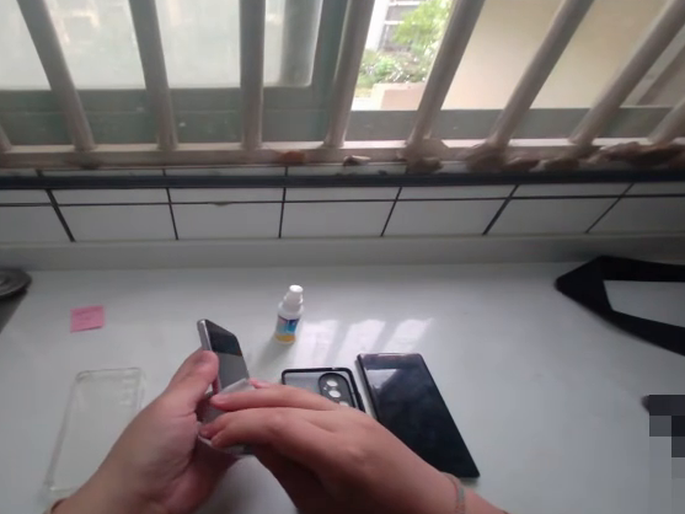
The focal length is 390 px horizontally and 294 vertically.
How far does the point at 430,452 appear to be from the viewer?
0.366 metres

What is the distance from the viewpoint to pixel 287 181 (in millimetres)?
508

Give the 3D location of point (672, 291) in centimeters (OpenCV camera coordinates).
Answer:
(41.6, 6.7, 64.5)

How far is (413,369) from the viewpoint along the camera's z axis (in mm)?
451

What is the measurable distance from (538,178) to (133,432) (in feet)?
1.969

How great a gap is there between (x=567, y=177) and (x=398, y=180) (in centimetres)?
21.7

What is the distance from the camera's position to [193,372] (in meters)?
0.266

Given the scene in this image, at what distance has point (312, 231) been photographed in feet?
1.913

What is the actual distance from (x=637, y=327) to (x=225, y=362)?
517 millimetres

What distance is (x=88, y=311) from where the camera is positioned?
44.1 cm

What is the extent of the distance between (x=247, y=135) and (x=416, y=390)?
1.385 ft

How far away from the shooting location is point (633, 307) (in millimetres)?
593

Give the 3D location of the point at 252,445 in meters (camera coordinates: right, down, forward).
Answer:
(-0.051, 0.148, 0.215)

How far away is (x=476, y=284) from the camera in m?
0.630

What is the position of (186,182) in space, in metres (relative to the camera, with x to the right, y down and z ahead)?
(-0.196, -0.127, 0.477)

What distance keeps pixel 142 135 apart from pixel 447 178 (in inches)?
15.09

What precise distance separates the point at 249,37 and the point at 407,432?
52.1 cm

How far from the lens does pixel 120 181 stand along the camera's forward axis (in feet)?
1.489
